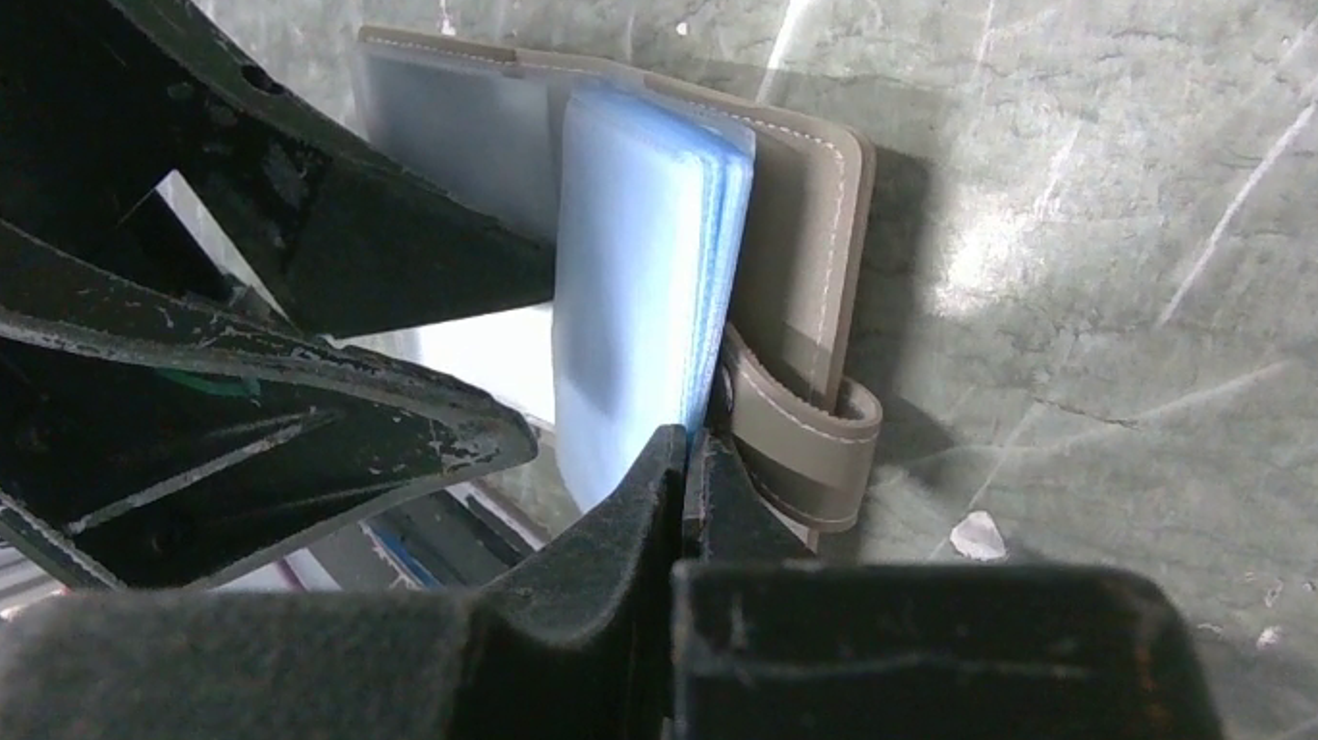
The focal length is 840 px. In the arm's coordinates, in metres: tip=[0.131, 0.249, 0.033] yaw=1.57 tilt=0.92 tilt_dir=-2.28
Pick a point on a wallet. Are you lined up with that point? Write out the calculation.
Wallet: pixel (461, 103)
Where the gripper would land if it went straight down: (793, 409)
Error right in the image ≈ -0.090 m
Error up in the image ≈ 0.057 m
Image right, in the arm's axes = (cos(yaw), sin(yaw)) = (cos(1.57), sin(1.57)) = (0.001, 1.000)
Image up, in the arm's axes = (-sin(yaw), cos(yaw)) = (-1.000, 0.001)
Move = error right * image right + error up * image up = -0.090 * (0.001, 1.000) + 0.057 * (-1.000, 0.001) = (-0.057, -0.090) m
Target = tip + move = (0.131, 0.249) + (-0.057, -0.090) = (0.074, 0.159) m
Distance to move = sqrt((-0.057)^2 + (-0.090)^2) = 0.107 m
Lined up (within 0.02 m)? 0.107 >= 0.02, so no
